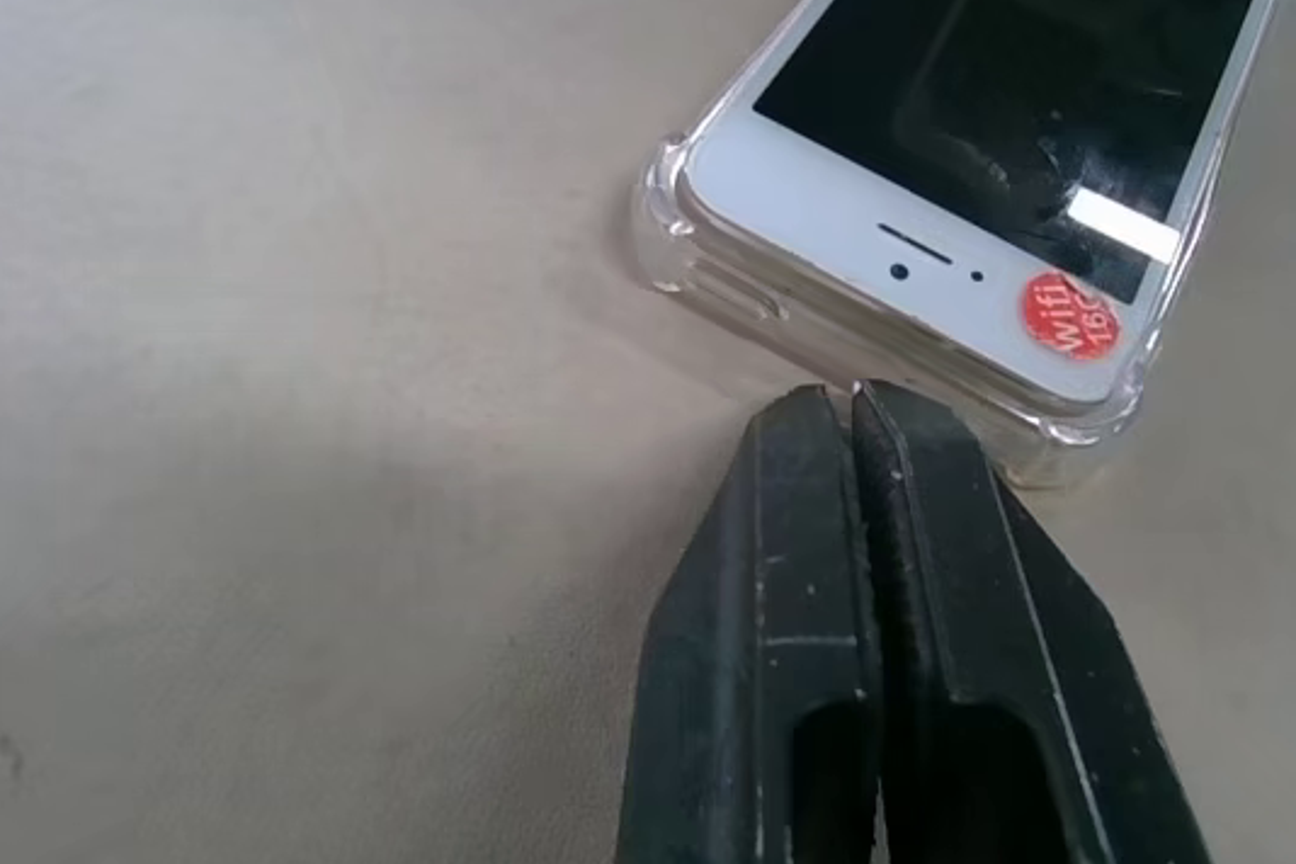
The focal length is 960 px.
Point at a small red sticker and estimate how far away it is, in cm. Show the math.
Location: (1071, 319)
Opposite edges: (1025, 295), (1118, 342)
Size in pixels = √((1118 - 1025)² + (342 - 295)²) = 104 px
Physical size ≈ 1.1 cm
Depth = focal length × physical size / size in pixels = 960 × 1.1 / 104 = 10.2 cm
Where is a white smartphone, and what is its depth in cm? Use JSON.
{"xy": [979, 129], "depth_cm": 11.6}
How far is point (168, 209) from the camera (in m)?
0.103
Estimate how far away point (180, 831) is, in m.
0.076
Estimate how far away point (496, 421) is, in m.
0.099
